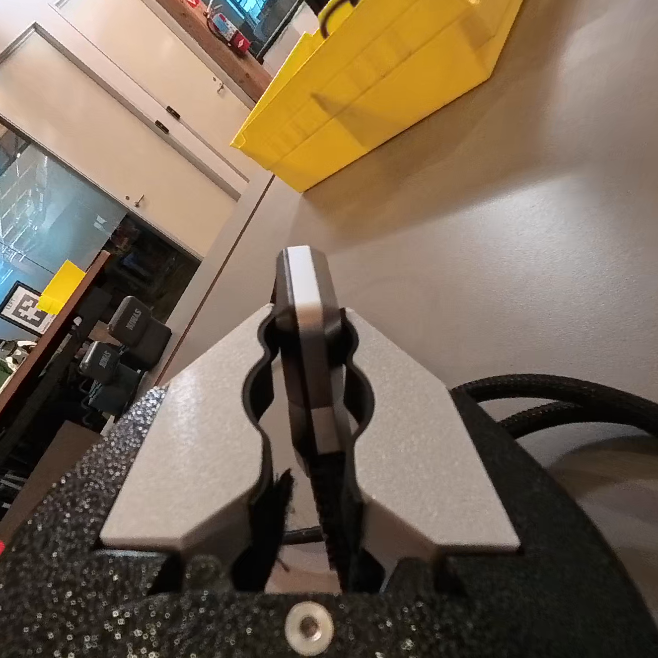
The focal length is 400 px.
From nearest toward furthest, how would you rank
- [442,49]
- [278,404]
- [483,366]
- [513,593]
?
[513,593]
[483,366]
[278,404]
[442,49]

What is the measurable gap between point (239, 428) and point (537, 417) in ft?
0.328

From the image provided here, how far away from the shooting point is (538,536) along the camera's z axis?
6.4 cm

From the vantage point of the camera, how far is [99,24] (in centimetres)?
402.2

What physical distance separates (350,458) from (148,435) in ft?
0.135

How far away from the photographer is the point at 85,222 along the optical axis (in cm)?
370.4

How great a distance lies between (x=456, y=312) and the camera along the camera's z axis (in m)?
0.205

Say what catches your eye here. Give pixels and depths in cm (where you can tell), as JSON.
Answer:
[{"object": "yellow bin", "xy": [396, 80], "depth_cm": 34.3}, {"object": "pale table", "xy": [576, 260], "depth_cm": 17.3}, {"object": "black braided cable", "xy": [602, 410]}]

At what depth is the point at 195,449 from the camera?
76mm

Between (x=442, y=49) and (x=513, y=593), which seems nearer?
(x=513, y=593)

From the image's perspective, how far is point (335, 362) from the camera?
4.66 inches

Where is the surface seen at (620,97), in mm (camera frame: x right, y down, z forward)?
(140, -110, 210)

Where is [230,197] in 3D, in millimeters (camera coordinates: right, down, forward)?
(-1182, -1522, 4763)

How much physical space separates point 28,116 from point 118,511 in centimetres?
475.4

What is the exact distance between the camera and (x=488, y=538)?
6.4 cm

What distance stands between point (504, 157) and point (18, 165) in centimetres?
446.3

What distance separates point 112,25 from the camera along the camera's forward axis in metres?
4.113

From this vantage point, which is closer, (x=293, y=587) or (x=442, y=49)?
(x=293, y=587)
